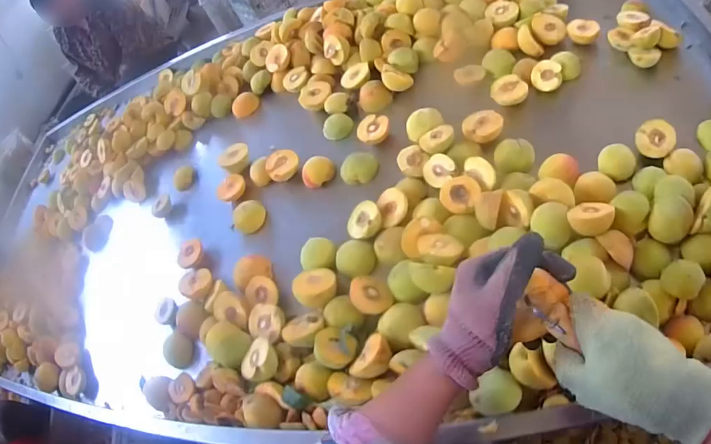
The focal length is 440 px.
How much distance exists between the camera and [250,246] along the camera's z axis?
2.469ft

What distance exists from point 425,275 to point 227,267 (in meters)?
0.389

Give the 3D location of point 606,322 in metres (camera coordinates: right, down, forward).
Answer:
(0.177, 0.078, 0.273)

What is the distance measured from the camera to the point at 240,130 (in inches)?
38.27

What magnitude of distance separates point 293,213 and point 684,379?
647 mm

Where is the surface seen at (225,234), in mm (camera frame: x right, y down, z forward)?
(-245, 26, 797)

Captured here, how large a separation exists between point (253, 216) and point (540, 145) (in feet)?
1.652

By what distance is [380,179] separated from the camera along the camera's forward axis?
0.756 meters

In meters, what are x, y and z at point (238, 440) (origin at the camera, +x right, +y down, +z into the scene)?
(-0.169, 0.290, 0.516)

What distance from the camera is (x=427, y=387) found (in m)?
0.328

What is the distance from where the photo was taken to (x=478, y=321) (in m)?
0.311

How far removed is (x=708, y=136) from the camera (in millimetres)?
476

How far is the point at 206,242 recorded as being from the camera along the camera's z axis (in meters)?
0.823

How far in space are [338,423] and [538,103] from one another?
60.7 cm

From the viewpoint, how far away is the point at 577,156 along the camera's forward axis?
633 mm

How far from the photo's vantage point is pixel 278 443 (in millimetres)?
494
